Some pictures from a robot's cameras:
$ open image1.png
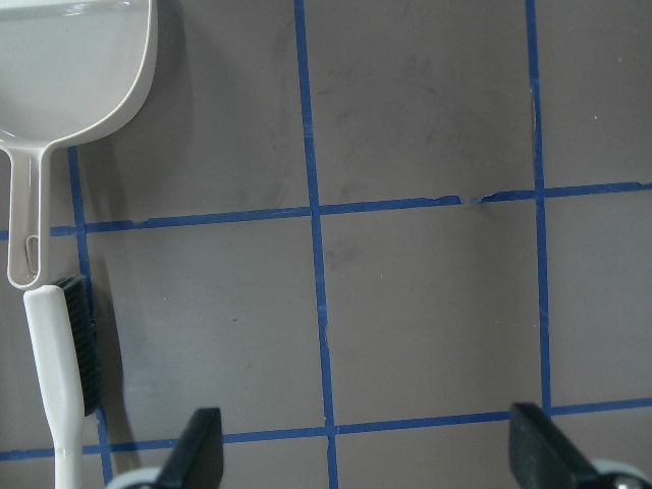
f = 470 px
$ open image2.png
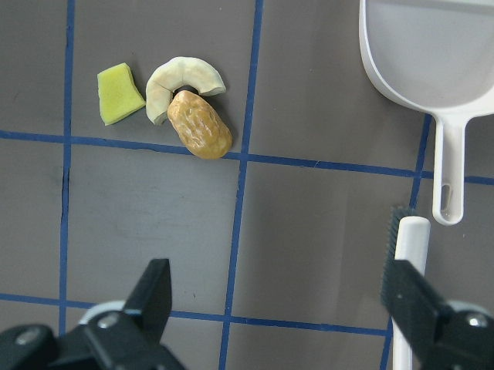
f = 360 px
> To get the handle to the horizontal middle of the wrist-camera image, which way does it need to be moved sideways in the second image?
left
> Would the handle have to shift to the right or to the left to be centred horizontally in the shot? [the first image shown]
right
